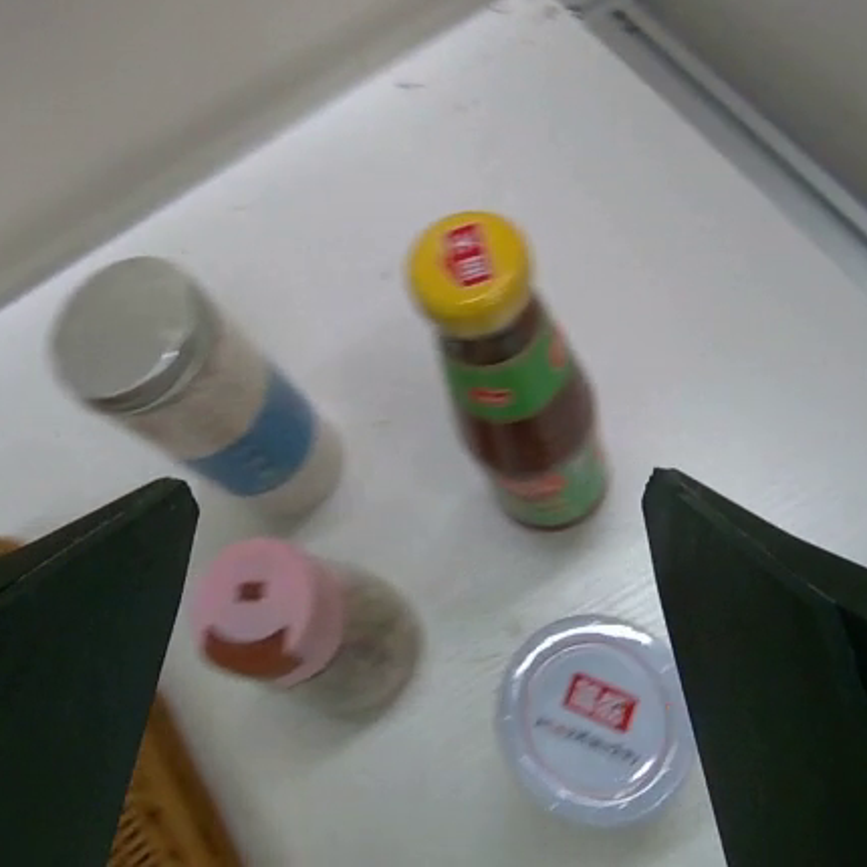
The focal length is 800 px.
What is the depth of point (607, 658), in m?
0.240
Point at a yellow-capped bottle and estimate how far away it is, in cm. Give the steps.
Location: (517, 384)
Endpoints: (451, 391), (569, 350)
Size in the image = sqrt((569 - 451)^2 + (391 - 350)^2) = 125 px
Actual size: about 3.9 cm
Depth = focal length * actual size / size in the image = 800 * 3.9 / 125 = 25.0 cm
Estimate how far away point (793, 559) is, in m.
0.097
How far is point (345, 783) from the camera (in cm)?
33.9
